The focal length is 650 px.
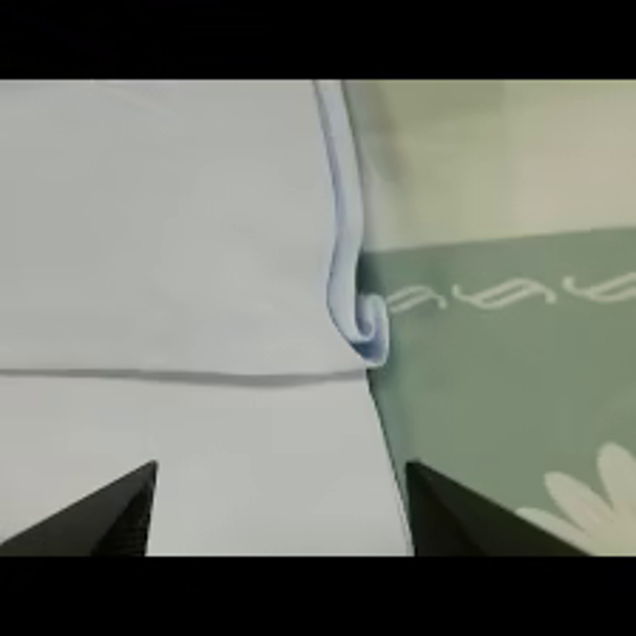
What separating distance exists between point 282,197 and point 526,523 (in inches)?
6.19

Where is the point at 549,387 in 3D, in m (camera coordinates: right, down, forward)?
(0.097, 0.012, 0.232)

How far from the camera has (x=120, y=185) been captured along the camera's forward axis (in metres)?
0.297

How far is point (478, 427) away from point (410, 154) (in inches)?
4.21

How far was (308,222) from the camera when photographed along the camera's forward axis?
0.837 ft

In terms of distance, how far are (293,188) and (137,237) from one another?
0.292ft

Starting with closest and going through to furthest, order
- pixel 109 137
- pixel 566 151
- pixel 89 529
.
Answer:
pixel 89 529
pixel 566 151
pixel 109 137

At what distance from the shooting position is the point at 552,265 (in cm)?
21.4

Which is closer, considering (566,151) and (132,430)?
(566,151)

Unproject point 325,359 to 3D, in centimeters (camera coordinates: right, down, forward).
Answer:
(2.1, 0.2, 27.7)

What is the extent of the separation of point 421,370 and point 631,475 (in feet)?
0.266

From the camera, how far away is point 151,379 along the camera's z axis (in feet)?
1.120

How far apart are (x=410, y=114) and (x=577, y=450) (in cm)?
13.3

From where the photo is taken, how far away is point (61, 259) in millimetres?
339

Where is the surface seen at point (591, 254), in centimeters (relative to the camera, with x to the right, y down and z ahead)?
(10.0, -3.1, 20.6)

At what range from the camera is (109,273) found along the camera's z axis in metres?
0.325

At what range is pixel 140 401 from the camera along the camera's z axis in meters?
0.354

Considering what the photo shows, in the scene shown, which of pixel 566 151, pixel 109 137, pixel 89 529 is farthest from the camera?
pixel 109 137

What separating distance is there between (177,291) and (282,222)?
0.070m

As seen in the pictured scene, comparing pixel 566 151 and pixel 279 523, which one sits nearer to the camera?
pixel 566 151

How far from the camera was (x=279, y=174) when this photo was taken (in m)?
0.253

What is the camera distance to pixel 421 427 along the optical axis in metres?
0.267

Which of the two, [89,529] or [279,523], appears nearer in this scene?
[89,529]
